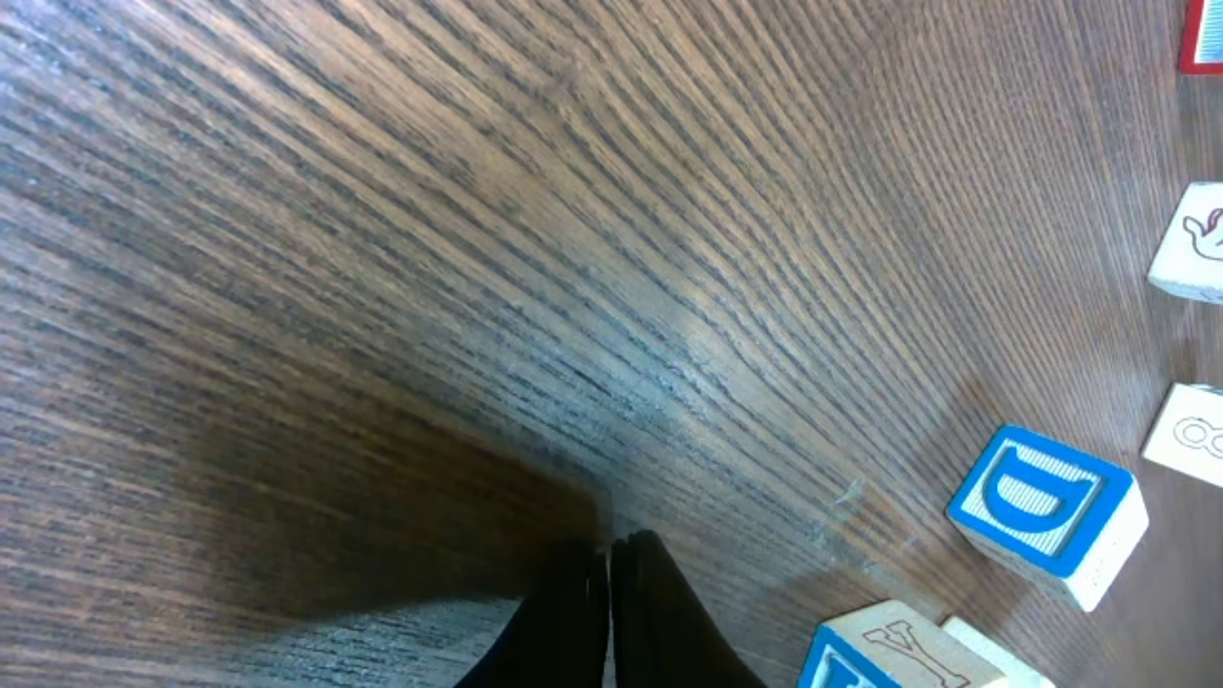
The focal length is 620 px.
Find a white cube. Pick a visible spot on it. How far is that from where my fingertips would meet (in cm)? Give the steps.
Where the fingertips would meet: pixel (608, 564), depth ≈ 9.5 cm
White cube: pixel (1187, 268), depth ≈ 17.5 cm
Forward = object depth − fingertip depth = 17.5 − 9.5 = 8.0 cm
Right of the fingertips ≈ 16.4 cm
Down from the fingertips ≈ -5.6 cm
Straight-line distance = √(forward² + right² + down²) = √(8.0² + 16.4² + (-5.6)²) = 19.1 cm
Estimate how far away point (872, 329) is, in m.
0.119
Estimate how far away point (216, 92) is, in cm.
5.6
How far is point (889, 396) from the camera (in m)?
0.130
